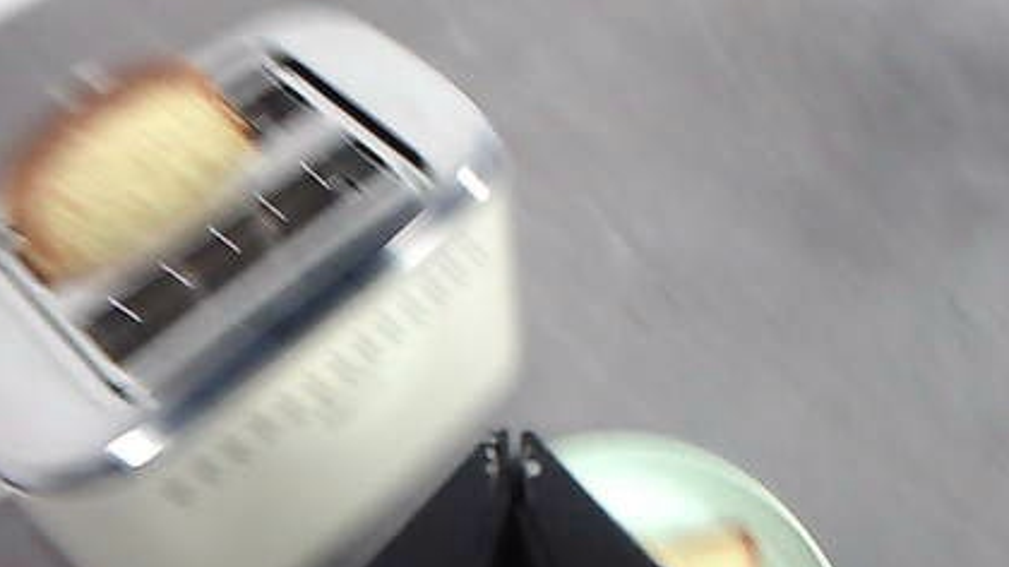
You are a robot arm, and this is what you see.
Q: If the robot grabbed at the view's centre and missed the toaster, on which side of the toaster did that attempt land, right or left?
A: Right
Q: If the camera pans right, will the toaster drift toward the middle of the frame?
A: No
